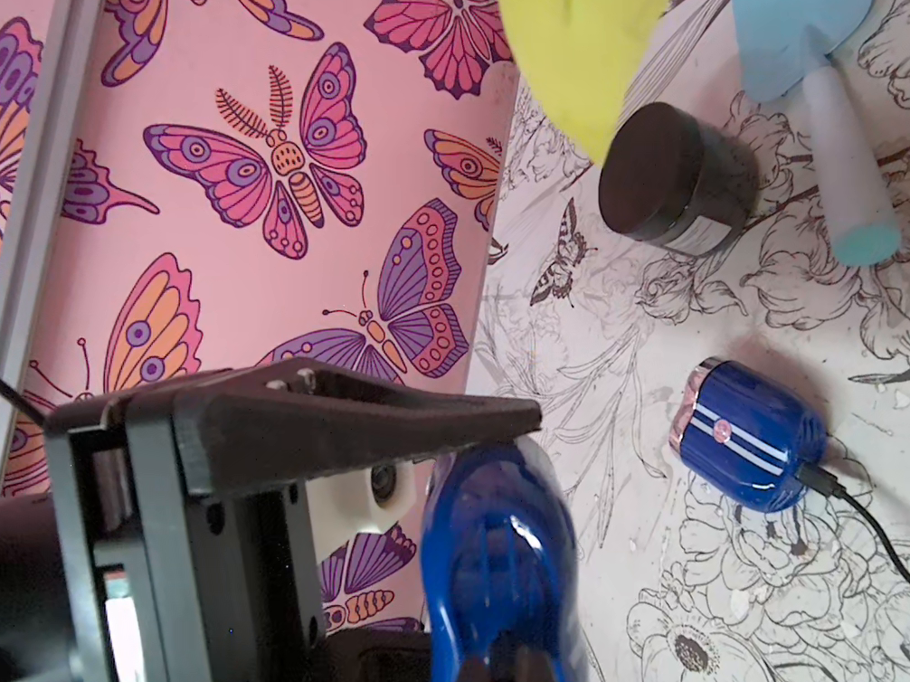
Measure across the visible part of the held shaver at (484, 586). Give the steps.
Actual span ≈ 2.8 cm
Edge pixels: (425, 591), (576, 580)
Span in pixels = √((576 − 425)² + (591 − 580)²) = 151 px
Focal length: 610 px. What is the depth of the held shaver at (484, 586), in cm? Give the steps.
Distance = focal length × actual span / span in pixels = 610 × 2.8 / 151 = 11.3 cm
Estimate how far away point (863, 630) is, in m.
0.253
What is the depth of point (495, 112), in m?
0.727
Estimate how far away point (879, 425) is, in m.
0.262
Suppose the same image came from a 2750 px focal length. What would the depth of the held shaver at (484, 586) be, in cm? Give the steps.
Distance = focal length × actual span / span in pixels = 2750 × 2.8 / 151 = 51.0 cm
